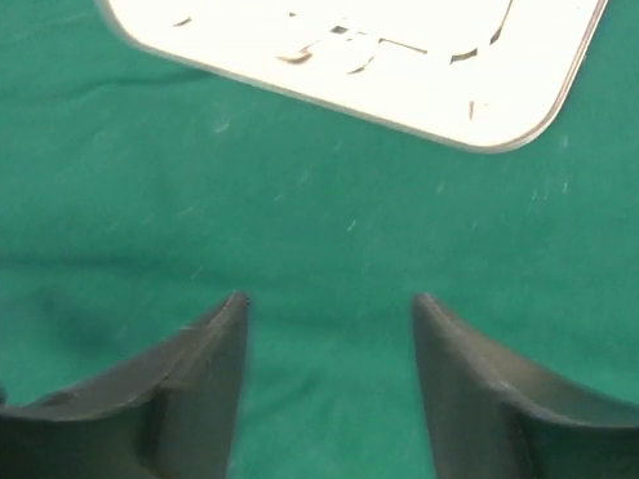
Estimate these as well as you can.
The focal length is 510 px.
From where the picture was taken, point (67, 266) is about 34.9 centimeters away.
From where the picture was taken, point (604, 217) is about 25.4 centimeters away.
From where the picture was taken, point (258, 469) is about 35.8 centimeters away.
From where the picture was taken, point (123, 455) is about 6.3 centimeters away.
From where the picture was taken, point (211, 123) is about 29.3 centimeters away.
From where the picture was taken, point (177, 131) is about 30.0 centimeters away.
